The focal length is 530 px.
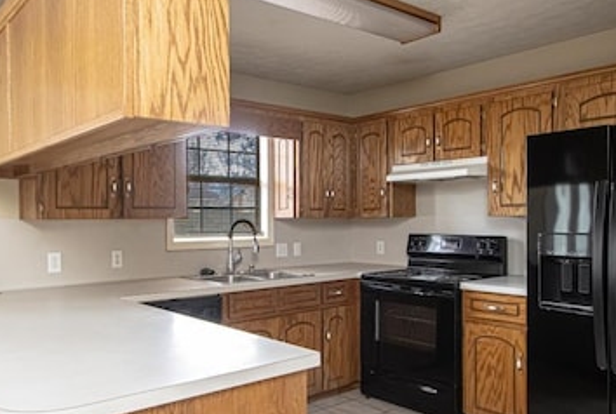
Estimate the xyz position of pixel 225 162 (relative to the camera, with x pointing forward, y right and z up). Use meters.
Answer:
(4.19, -0.67, 0.35)

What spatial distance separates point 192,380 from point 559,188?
7.83 feet

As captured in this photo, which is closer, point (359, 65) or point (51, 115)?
point (51, 115)

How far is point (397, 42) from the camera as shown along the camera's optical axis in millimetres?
3589

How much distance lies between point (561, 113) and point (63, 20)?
2.95 metres

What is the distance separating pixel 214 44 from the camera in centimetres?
140

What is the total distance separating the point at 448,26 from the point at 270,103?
1.53 metres

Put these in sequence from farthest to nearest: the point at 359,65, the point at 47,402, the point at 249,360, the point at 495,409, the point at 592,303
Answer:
the point at 359,65 > the point at 495,409 > the point at 592,303 > the point at 249,360 > the point at 47,402

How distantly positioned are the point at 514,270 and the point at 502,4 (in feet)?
5.90

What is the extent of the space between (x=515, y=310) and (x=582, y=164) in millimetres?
920

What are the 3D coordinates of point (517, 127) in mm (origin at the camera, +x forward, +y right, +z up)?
(3640, 1301, 493)

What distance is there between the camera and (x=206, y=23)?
138cm

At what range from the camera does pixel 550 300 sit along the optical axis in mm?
3019

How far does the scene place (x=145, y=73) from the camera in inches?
50.0

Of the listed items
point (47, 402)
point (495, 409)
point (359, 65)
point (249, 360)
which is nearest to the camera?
point (47, 402)

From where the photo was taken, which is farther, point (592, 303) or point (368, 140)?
point (368, 140)

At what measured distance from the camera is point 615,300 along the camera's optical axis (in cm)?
273

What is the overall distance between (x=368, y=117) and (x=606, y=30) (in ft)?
5.30

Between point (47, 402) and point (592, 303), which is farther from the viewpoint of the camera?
point (592, 303)

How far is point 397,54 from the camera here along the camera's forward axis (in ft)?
12.8

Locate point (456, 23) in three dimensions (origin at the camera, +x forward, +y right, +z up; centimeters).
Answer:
(335, 85, 107)

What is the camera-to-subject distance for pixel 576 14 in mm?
3332

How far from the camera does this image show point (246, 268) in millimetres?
4092
